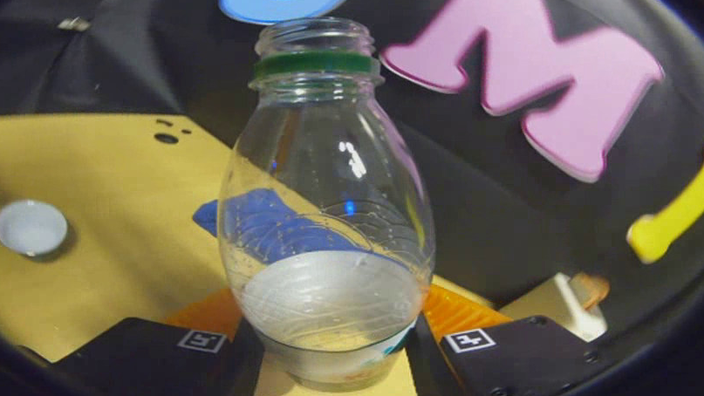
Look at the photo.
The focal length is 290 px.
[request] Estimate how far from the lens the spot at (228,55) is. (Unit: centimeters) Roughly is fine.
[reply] 41 cm.
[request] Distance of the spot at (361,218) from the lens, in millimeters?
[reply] It's about 74 mm away.
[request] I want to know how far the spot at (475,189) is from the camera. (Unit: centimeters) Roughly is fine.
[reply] Somewhere near 38 cm.
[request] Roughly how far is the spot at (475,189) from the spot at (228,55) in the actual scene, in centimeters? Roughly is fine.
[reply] Roughly 50 cm in a straight line.
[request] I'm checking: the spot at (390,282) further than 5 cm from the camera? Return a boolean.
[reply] True
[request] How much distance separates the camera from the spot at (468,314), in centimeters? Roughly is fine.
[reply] 9 cm, roughly.
